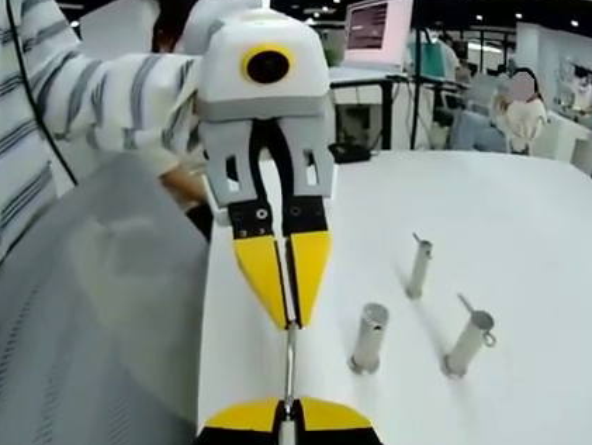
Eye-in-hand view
**Question:** Estimate the camera's range to the ringed pin seen at column 470, row 342.
a. 18 cm
b. 11 cm
**Answer:** a.

**Question:** Point column 356, row 204 is further than point column 385, row 290 by how much?
a. 34 cm
b. 16 cm
c. 74 cm
**Answer:** b.

**Question:** Estimate how far from the lens point column 404, row 193 is.
a. 22 cm
b. 48 cm
**Answer:** b.

